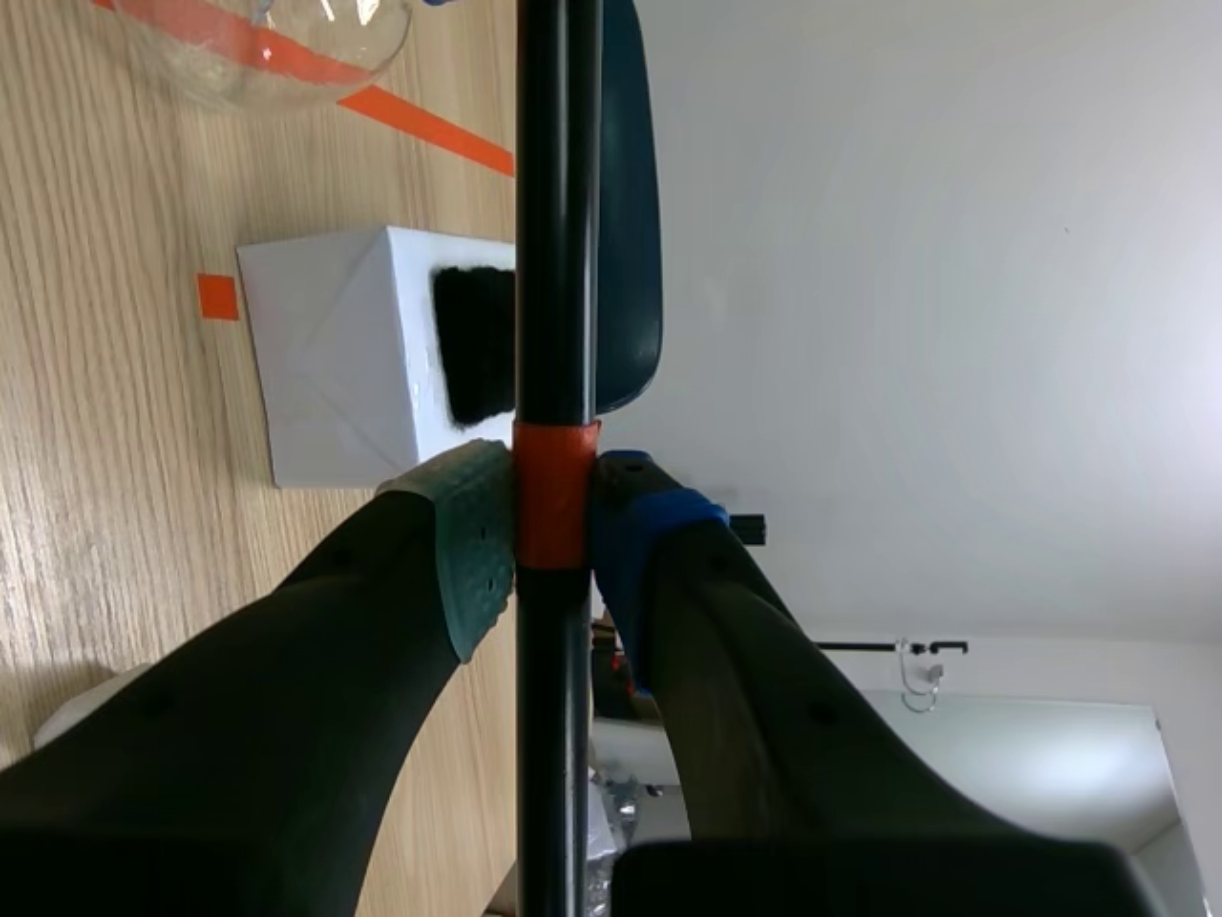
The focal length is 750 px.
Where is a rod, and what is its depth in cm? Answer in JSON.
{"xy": [558, 230], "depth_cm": 11.0}
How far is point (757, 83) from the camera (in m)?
1.238
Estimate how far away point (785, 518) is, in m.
2.022
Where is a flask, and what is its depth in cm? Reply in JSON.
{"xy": [251, 46], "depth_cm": 28.1}
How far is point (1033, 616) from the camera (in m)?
2.186
